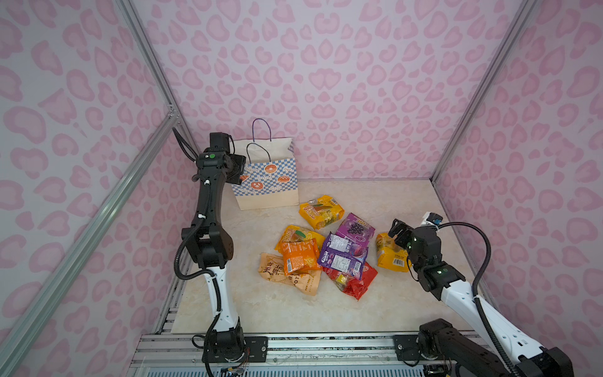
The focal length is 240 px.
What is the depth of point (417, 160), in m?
1.190
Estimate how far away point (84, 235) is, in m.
0.564
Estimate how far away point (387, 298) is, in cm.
85.5
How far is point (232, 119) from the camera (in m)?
0.995
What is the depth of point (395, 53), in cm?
82.8
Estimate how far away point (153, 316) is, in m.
0.830
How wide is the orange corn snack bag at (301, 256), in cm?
14.3
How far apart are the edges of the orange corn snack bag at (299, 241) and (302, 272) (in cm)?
11.5
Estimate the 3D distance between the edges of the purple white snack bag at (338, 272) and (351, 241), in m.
0.129
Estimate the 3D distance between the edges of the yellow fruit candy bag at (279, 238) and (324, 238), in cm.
18.3
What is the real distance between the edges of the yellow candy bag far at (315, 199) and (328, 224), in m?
0.143
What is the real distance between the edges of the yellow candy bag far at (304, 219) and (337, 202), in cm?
17.0
